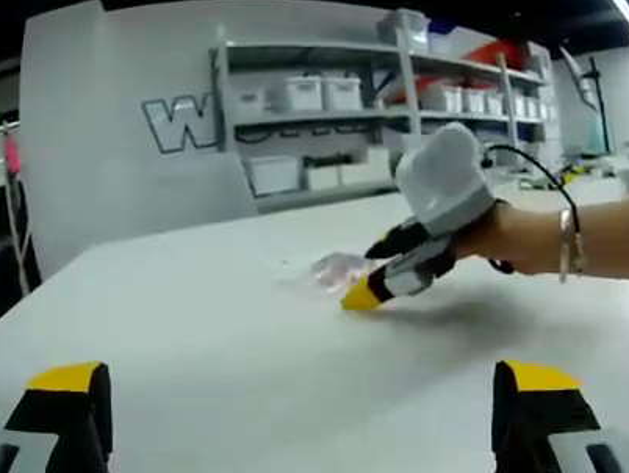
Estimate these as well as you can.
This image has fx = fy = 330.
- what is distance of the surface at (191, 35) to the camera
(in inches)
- 84.7 inches
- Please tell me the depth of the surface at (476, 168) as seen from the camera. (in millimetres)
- 229 millimetres
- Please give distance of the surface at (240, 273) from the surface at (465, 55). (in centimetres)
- 369.3 centimetres
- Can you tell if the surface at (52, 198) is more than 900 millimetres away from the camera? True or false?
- true
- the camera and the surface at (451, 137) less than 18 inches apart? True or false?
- true
